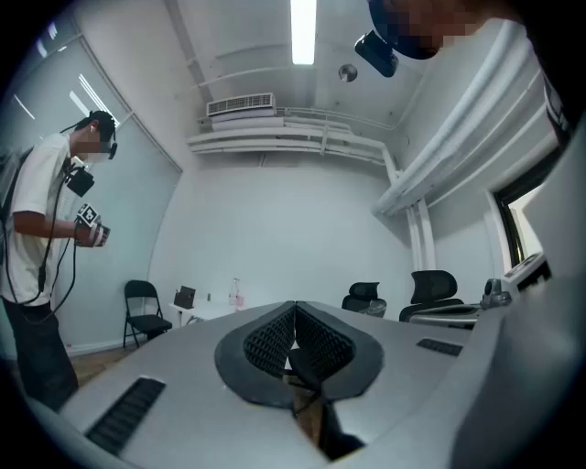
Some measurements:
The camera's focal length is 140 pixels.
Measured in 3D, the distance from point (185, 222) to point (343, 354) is eight feet.
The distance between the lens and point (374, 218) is six feet.
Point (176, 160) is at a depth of five feet.
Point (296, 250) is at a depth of five feet.
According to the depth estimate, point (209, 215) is six feet from the camera.
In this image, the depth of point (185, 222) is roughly six feet.
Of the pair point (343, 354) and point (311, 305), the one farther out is point (311, 305).
